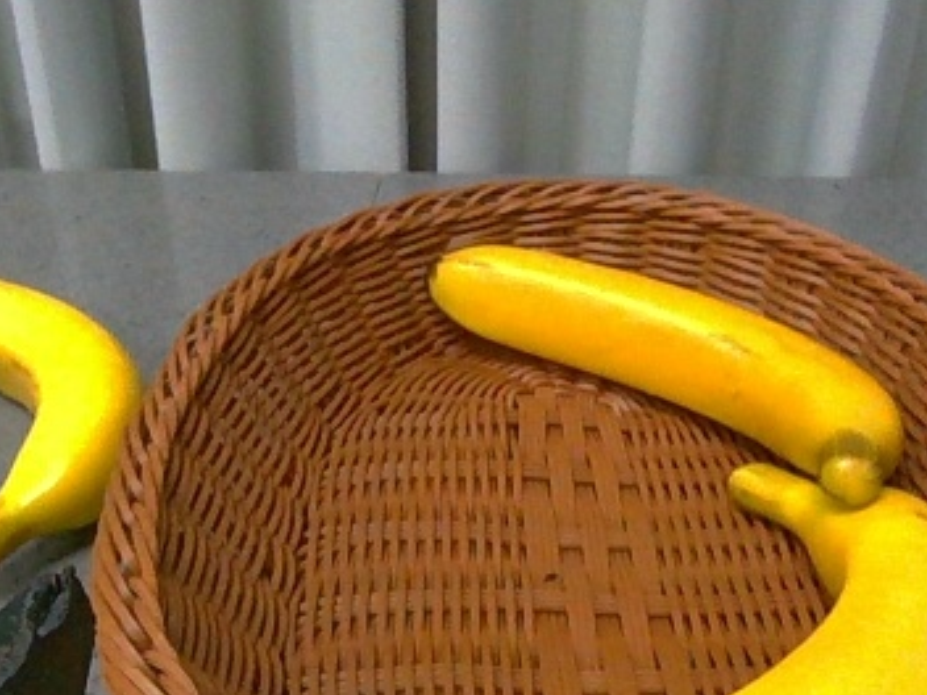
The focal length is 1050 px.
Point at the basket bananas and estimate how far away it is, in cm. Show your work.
Position in the image: (659, 343)
Opposite edges: (651, 396), (699, 294)
Span in the image = √((699 − 651)² + (396 − 294)²) = 113 px
Real span ≈ 4.0 cm
Distance from the camera = focal length × real span / span in the image = 1050 × 4.0 / 113 = 37.2 cm
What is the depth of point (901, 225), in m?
0.559
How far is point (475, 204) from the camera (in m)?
0.422
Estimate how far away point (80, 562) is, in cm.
33.0
